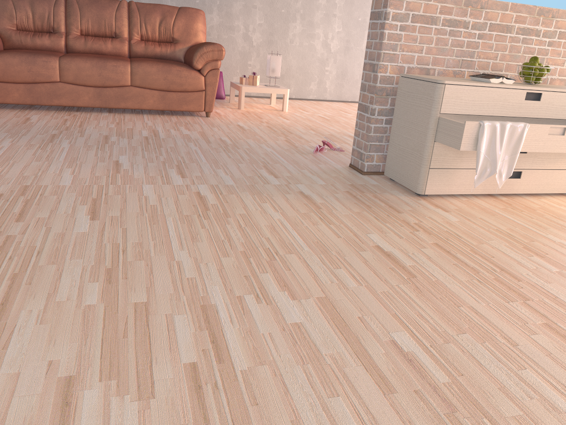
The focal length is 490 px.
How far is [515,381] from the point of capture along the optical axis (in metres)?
1.20

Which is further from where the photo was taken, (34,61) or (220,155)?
(34,61)

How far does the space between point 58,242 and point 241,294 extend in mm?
717

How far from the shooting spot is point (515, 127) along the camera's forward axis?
2381 millimetres

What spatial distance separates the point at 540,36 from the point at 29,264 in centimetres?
308

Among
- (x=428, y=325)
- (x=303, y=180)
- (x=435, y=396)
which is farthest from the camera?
(x=303, y=180)

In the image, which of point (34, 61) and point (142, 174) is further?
point (34, 61)

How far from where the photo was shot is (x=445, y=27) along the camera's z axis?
283 cm

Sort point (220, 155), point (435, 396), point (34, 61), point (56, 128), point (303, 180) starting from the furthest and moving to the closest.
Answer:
1. point (34, 61)
2. point (56, 128)
3. point (220, 155)
4. point (303, 180)
5. point (435, 396)

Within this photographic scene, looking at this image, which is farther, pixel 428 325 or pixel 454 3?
pixel 454 3

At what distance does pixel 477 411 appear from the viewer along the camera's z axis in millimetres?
1082

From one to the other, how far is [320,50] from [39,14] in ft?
10.9

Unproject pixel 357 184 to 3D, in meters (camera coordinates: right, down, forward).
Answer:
(0.42, -0.16, 2.79)

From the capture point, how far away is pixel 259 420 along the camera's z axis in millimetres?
1002

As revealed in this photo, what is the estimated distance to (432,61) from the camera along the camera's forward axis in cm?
287

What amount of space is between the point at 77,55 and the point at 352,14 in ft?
11.8

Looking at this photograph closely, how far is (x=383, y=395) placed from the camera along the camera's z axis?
3.62 ft

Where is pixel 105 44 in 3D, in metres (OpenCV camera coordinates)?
(-1.66, -1.57, 4.58)

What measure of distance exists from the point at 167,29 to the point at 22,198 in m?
3.21

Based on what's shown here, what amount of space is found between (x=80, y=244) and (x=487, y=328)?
135cm

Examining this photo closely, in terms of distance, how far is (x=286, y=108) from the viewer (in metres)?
5.33

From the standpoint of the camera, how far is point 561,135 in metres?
2.50

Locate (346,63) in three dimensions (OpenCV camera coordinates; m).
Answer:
(0.85, -1.99, 6.54)
